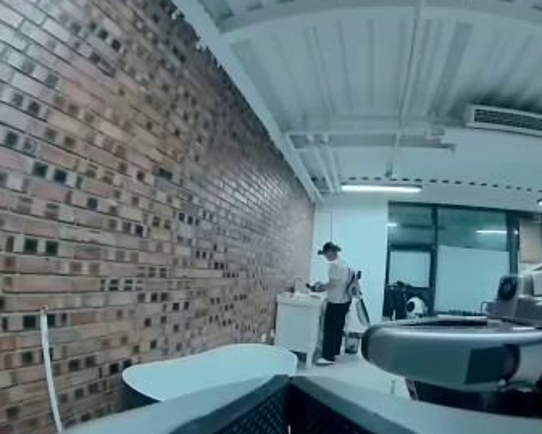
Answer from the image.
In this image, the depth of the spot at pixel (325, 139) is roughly two hundred eighty-nine centimetres.
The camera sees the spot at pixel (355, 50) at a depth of one hundred eighty-six centimetres.
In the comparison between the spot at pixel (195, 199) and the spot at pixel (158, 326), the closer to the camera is the spot at pixel (158, 326).
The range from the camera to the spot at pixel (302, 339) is two hundred sixty-two centimetres.
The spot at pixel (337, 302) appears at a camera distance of two hundred eighty-four centimetres.
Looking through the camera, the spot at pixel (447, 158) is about three hundred twenty-six centimetres away.
